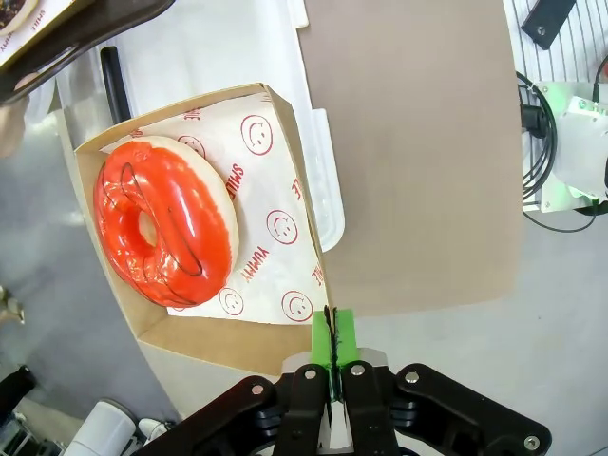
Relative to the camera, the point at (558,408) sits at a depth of 135.7 centimeters.
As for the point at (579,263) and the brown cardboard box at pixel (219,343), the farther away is the point at (579,263).
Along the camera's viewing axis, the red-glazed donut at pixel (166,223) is 13.9 centimeters out.
